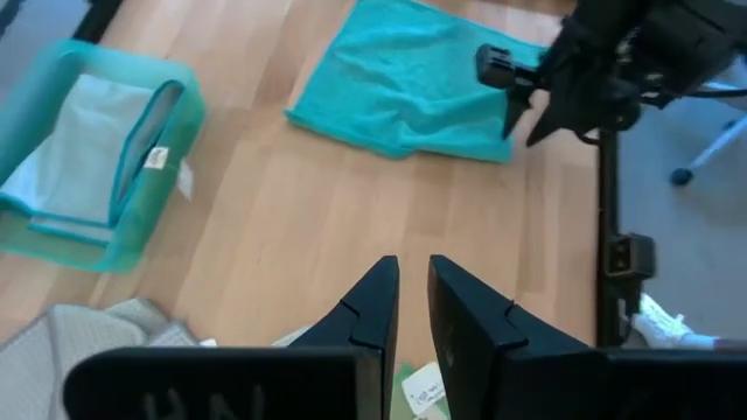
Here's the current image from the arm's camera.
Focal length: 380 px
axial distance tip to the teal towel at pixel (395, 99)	17.3 in.
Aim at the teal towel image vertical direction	Up.
